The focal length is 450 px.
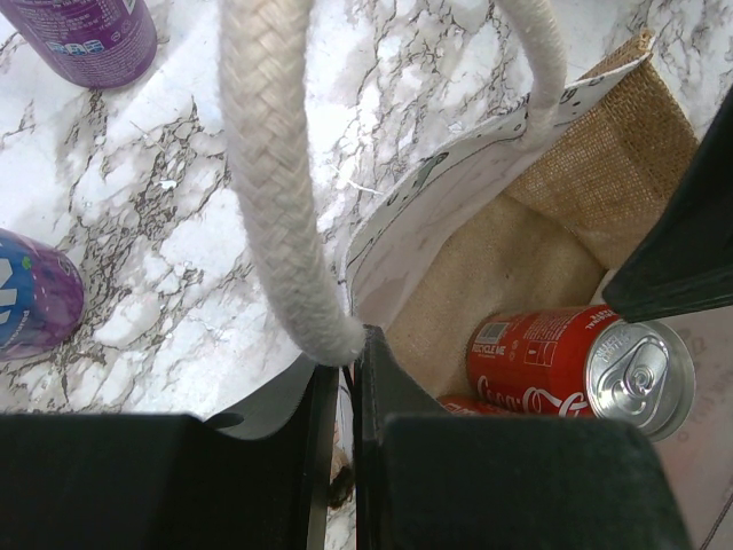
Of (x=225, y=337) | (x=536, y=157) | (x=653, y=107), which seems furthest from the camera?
(x=225, y=337)

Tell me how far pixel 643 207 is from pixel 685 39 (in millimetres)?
249

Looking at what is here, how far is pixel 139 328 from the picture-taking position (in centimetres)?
26.0

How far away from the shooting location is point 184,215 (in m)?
0.271

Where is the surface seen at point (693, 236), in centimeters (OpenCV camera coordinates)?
(8.7, -1.2, 12.0)

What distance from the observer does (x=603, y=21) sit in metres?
0.344

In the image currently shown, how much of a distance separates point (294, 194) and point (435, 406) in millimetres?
46

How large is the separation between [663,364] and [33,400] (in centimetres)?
31.9

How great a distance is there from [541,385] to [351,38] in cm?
25.2

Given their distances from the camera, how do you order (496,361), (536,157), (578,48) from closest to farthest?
(536,157)
(496,361)
(578,48)

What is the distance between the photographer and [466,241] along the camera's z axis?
30.3 centimetres

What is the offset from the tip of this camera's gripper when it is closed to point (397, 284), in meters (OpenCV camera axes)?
(0.023, -0.016, 0.113)

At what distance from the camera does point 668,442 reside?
0.198 meters

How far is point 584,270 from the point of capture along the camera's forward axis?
0.315m

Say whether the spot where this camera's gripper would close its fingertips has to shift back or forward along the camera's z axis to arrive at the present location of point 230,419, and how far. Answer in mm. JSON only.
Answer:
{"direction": "back", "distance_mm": 76}

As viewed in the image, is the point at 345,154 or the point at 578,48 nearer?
the point at 345,154

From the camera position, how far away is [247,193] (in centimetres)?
6.6

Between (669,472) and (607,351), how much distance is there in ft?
0.197

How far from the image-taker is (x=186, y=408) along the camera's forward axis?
260mm

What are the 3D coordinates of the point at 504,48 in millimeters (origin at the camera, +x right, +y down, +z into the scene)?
(97, -169, 325)

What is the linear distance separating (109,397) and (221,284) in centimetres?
8.8

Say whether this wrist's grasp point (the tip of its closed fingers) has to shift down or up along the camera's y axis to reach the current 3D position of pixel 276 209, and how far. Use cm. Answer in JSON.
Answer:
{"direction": "up", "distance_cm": 2.9}

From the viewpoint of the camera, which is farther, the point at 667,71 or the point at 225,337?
the point at 667,71

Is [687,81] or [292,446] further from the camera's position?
[687,81]

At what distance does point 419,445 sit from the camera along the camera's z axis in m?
0.032

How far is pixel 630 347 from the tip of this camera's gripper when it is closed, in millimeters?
124

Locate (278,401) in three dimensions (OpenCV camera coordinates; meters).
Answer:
(-0.017, 0.023, 0.084)
